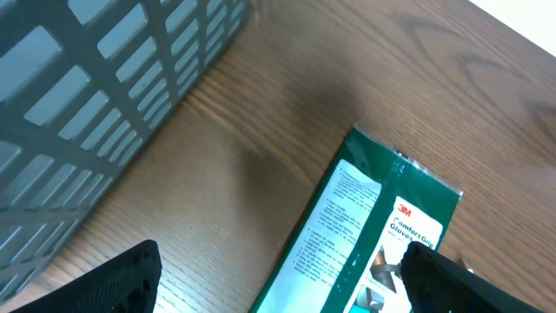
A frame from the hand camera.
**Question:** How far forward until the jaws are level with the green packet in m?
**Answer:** 0.160 meters

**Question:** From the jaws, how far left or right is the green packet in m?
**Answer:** 0.102 meters right

